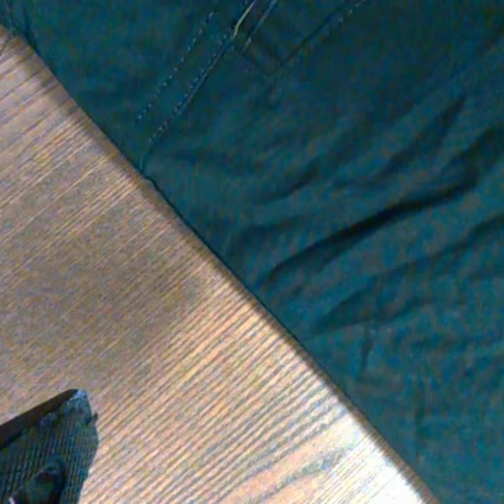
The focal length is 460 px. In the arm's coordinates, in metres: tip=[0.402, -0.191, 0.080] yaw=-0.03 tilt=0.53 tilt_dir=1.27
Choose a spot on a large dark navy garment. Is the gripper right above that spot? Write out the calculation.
Large dark navy garment: at (493, 210)
Where the gripper would land: (271, 354)
Error right in the image ≈ 0.100 m
Error up in the image ≈ 0.062 m
Image right, in the arm's axes = (cos(yaw), sin(yaw)) = (cos(-0.03), sin(-0.03)) = (1.000, -0.030)
Image up, in the arm's axes = (-sin(yaw), cos(yaw)) = (0.030, 1.000)
Move = error right × image right + error up × image up = 0.100 × (1.000, -0.030) + 0.062 × (0.030, 1.000) = (0.102, 0.059) m
New position = tip + move = (0.402, -0.191) + (0.102, 0.059) = (0.504, -0.132) m
Distance to move = √(0.102² + 0.059²) = 0.118 m
Lined up (within 0.02 m)? 0.118 ≥ 0.02, so no
